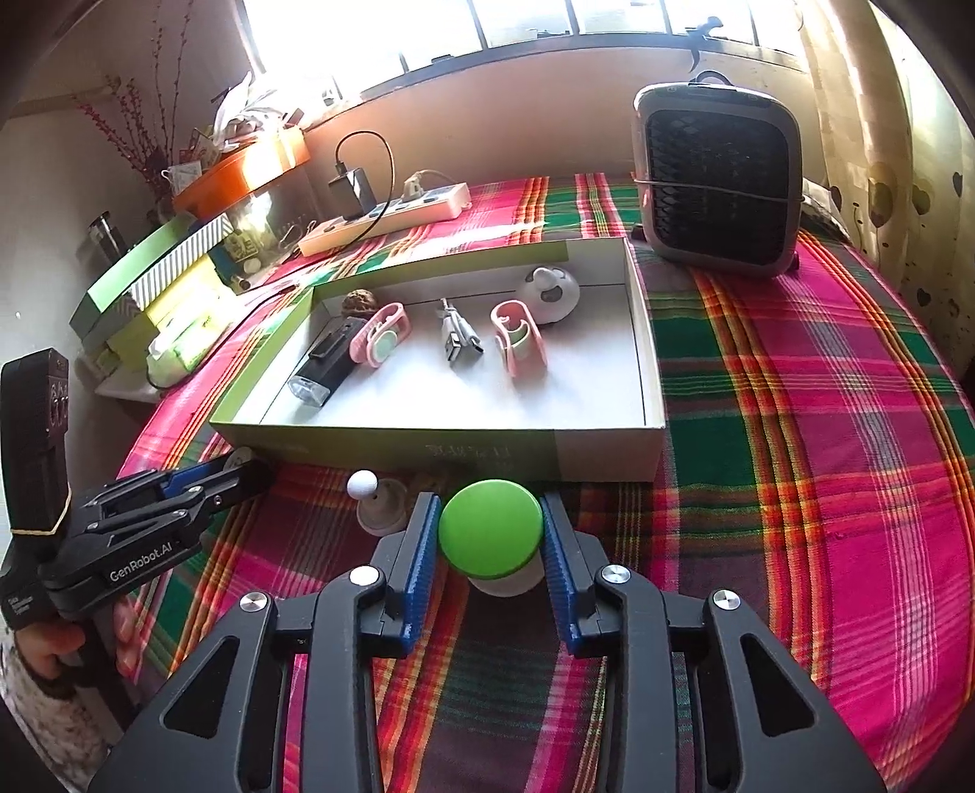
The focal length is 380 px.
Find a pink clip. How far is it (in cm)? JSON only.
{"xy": [387, 329], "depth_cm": 23.2}
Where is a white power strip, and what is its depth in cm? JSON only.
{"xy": [445, 202], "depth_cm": 38.6}
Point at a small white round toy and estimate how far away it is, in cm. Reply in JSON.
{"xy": [549, 290], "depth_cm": 20.5}
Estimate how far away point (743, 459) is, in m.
0.13
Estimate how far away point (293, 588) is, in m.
0.14
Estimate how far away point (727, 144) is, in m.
0.14
